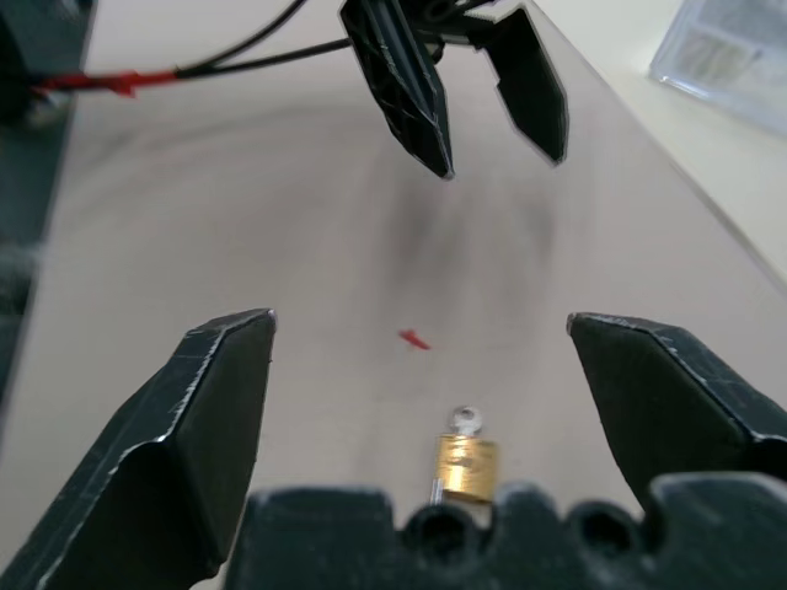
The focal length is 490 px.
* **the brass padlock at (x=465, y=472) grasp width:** 2.3 cm
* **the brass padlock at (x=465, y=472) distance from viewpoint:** 17.9 cm
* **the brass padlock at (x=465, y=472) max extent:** 3.6 cm
